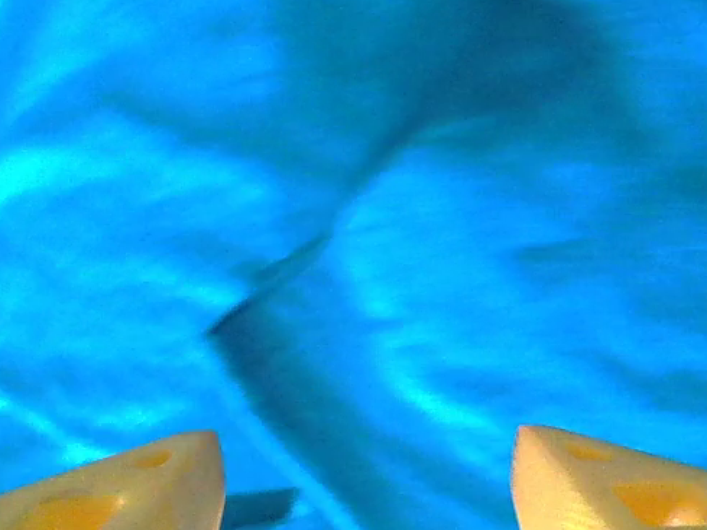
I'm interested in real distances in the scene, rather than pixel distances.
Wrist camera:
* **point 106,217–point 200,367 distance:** 6.3 cm
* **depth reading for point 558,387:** 13.9 cm
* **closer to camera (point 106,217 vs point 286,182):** point 286,182
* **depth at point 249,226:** 17.2 cm
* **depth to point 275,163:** 16.0 cm
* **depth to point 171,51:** 16.4 cm
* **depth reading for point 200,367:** 20.0 cm
